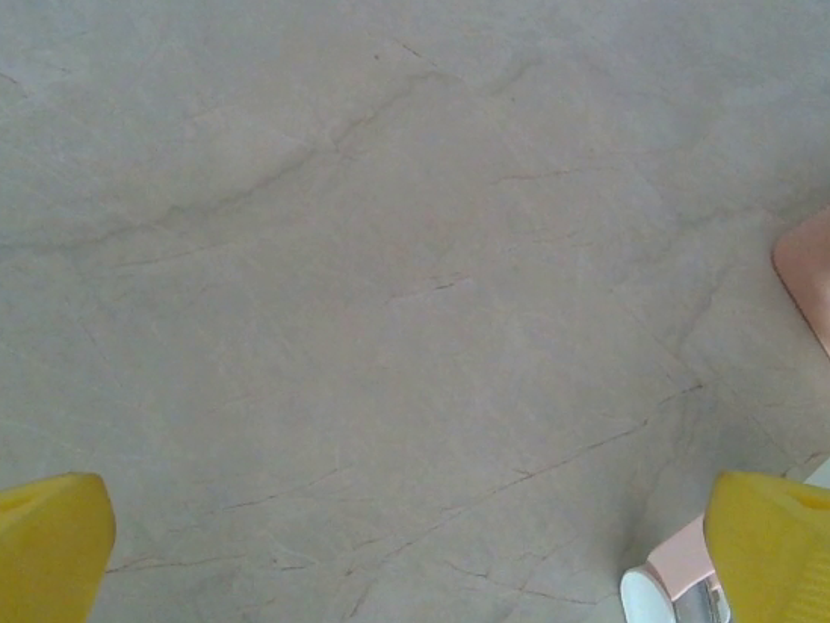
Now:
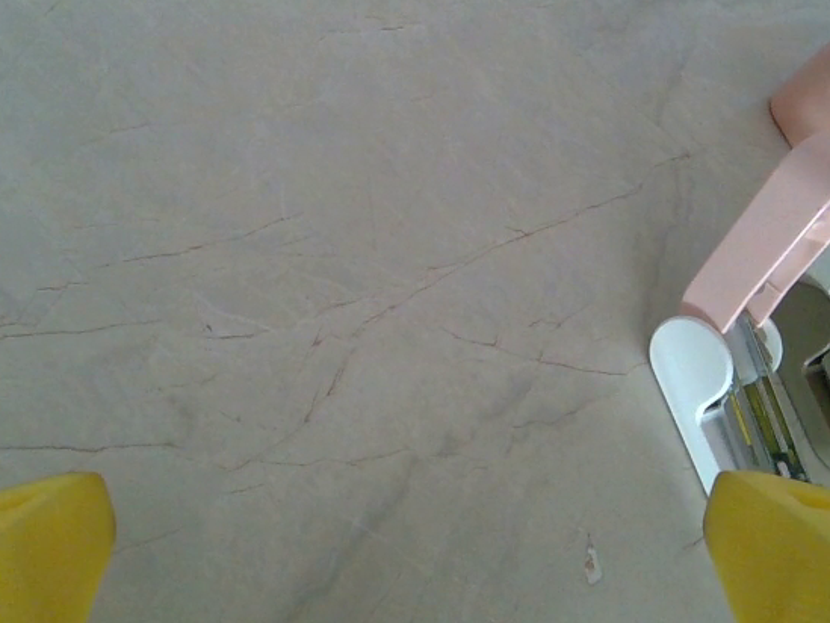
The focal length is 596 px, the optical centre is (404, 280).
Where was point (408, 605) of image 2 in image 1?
out of view
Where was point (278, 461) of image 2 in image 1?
out of view
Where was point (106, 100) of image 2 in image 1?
[222, 377]
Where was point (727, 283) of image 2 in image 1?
[679, 565]
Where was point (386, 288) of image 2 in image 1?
[406, 527]
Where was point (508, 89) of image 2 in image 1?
[537, 335]
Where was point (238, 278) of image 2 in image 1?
[298, 521]
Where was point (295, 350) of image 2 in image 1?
[333, 579]
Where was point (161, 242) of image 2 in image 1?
[249, 493]
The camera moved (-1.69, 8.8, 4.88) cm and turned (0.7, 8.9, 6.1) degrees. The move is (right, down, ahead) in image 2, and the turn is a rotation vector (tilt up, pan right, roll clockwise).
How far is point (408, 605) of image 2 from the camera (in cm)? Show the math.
In image 1: out of view, so can't triangulate
Estimated depth ≈ 12.7 cm
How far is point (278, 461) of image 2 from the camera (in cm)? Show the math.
In image 1: out of view, so can't triangulate
Estimated depth ≈ 12.8 cm
